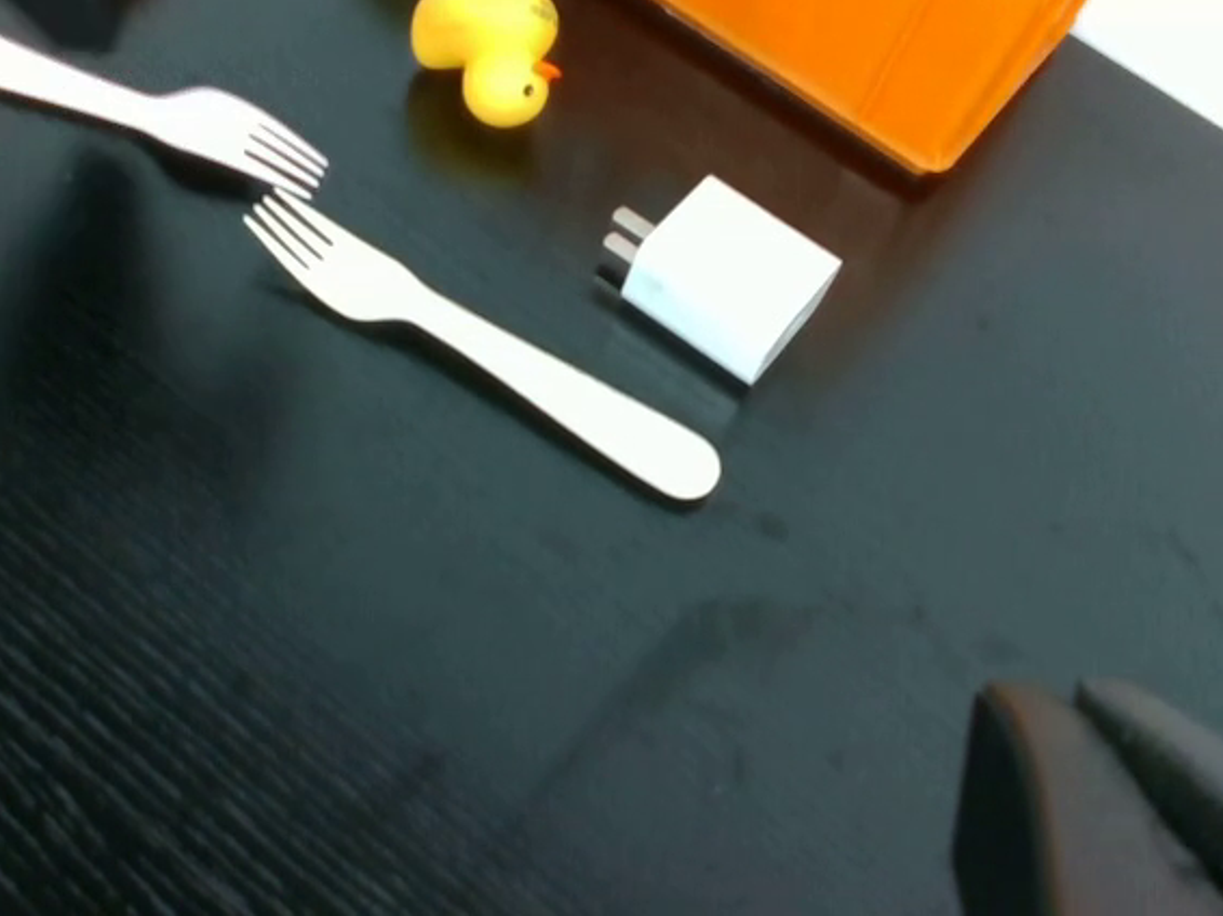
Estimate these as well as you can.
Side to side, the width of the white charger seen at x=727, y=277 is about 1.9 inches.
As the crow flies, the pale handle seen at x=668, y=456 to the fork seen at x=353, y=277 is 4.4 inches.
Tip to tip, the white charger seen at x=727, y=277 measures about 2.7 inches.
